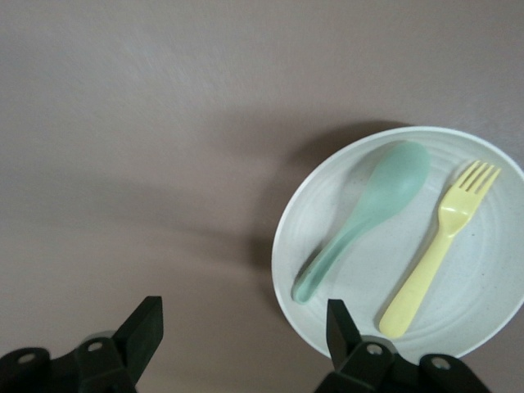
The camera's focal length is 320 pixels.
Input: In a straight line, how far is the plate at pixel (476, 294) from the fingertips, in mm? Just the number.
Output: 188
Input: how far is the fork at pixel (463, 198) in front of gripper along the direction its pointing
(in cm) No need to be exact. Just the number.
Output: 6
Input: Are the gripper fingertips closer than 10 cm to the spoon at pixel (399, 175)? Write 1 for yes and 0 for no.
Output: 0
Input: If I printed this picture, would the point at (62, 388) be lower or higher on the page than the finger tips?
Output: lower
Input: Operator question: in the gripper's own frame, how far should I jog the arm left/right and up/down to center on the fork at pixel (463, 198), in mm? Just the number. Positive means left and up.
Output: [-148, 58]
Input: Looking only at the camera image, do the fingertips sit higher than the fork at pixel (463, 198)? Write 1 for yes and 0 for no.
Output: 0
